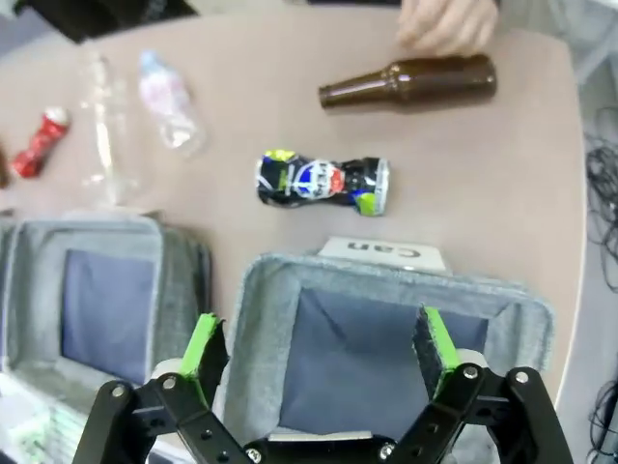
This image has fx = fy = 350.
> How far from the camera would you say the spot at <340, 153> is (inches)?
15.0 inches.
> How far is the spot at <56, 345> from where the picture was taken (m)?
0.417 metres.
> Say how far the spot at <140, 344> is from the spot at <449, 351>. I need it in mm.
403 millimetres.
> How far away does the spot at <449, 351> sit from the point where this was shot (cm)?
11.8 centimetres.
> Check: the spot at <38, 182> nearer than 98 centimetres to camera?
Yep.
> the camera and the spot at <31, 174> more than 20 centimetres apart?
Yep.
